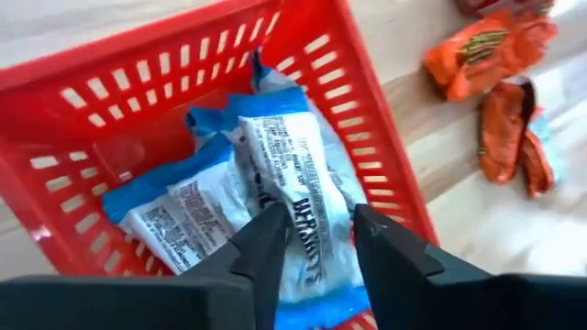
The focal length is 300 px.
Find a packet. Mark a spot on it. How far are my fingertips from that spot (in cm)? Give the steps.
Where the fingertips would meet: pixel (322, 219), depth: about 11.0 cm
Packet: pixel (178, 207), depth: about 10.9 cm
Forward = object depth - fingertip depth = 10.9 - 11.0 = -0.1 cm
Right of the fingertips: about -5.3 cm
Down from the fingertips: about -0.4 cm
Straight-line distance = sqrt(forward^2 + right^2 + down^2) = sqrt((-0.1)^2 + (-5.3)^2 + (-0.4)^2) = 5.3 cm
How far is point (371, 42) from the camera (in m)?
0.184
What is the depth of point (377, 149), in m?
0.124
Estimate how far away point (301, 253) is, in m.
0.119
